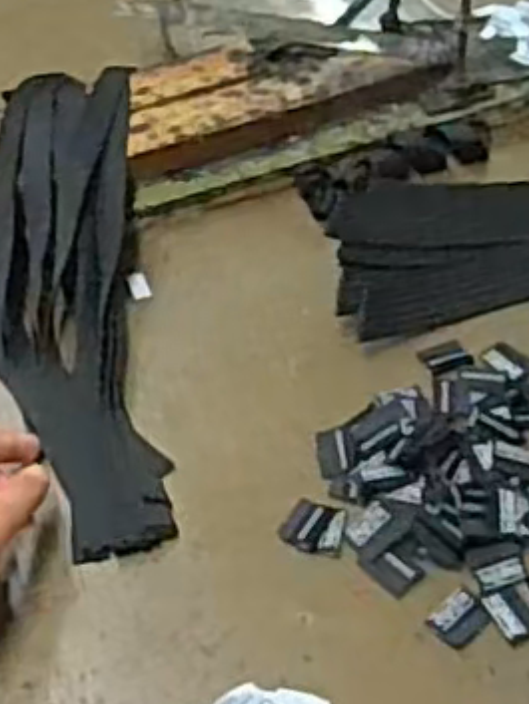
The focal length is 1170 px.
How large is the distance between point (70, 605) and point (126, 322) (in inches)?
6.48

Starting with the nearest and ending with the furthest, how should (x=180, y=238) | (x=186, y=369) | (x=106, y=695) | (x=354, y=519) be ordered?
(x=106, y=695)
(x=354, y=519)
(x=186, y=369)
(x=180, y=238)

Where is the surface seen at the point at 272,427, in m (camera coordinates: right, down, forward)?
(0.004, 0.036, 0.586)

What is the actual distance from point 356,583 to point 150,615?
91 mm

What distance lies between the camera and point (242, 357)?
0.61 metres

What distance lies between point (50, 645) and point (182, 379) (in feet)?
0.50

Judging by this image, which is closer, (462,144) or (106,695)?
(106,695)

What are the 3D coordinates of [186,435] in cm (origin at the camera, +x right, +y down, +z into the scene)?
(-3.8, 4.0, 58.3)

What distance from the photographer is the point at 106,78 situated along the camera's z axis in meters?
0.69

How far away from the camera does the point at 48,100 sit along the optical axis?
680 mm

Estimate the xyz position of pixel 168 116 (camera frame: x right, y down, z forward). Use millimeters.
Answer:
(-57, -140, 687)

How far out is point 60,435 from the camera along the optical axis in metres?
0.58

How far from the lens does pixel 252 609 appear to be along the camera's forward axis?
1.723ft

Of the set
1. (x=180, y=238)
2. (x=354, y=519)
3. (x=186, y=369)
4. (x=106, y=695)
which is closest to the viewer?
(x=106, y=695)

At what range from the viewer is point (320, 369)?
0.61 metres

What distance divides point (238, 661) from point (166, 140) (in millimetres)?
302

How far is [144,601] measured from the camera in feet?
1.73

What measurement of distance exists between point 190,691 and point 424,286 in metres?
0.25

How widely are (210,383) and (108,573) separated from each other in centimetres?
11.4

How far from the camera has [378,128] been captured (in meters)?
0.71

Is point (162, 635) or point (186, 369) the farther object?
point (186, 369)

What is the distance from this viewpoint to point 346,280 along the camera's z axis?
626 mm

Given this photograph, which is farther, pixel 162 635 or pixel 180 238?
pixel 180 238
